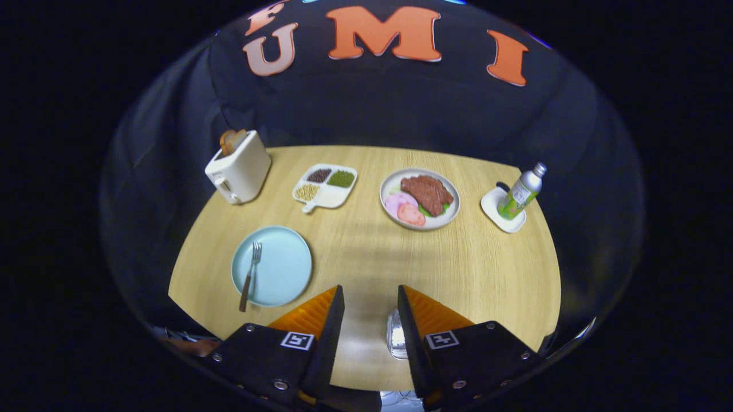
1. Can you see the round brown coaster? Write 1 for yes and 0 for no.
0
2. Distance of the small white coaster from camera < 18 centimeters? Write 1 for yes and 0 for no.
0
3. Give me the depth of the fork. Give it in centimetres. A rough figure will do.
33
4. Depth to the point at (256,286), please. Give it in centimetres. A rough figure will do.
32
